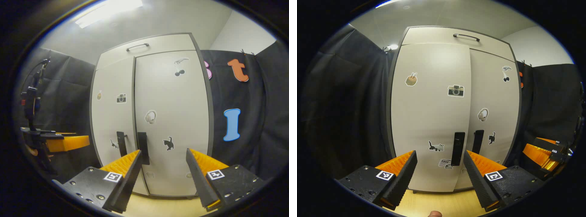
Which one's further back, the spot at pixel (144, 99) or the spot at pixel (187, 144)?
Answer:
The spot at pixel (144, 99).
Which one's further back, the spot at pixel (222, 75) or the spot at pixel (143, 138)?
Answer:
The spot at pixel (222, 75).
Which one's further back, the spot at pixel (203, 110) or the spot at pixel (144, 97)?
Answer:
The spot at pixel (144, 97).
